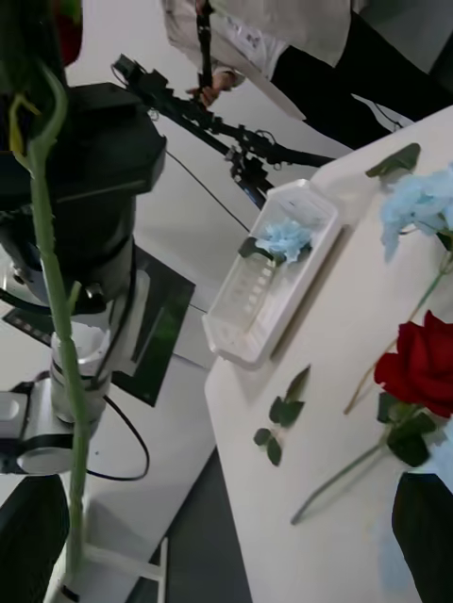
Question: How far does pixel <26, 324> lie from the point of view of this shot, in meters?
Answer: Approximately 1.349 meters

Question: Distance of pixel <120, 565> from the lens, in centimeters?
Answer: Approximately 265.1 centimeters

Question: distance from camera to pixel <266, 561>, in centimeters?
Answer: Approximately 45.9 centimeters

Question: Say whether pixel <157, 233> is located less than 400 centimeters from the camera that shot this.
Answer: Yes

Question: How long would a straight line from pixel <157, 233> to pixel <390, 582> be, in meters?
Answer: Approximately 2.206 meters

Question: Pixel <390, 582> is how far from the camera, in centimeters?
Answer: Approximately 30.2 centimeters

